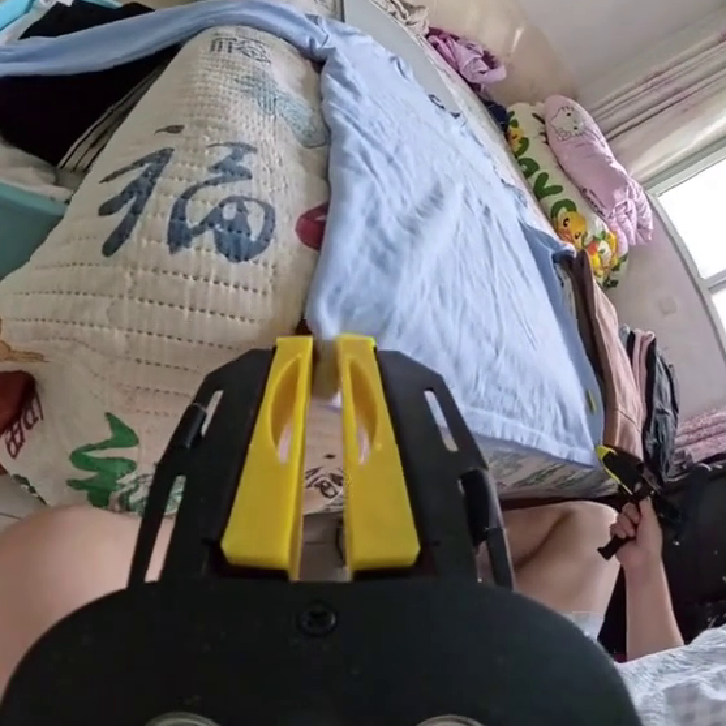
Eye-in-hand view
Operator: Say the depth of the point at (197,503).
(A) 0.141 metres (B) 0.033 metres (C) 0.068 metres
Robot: C
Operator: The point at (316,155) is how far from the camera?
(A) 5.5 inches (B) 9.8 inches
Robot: B
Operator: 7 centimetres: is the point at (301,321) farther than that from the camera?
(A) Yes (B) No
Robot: A
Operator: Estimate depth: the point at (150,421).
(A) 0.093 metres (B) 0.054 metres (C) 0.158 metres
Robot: C
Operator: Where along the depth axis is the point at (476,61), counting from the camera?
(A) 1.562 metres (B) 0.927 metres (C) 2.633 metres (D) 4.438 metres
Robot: A
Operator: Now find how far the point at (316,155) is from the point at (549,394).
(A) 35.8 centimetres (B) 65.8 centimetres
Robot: A
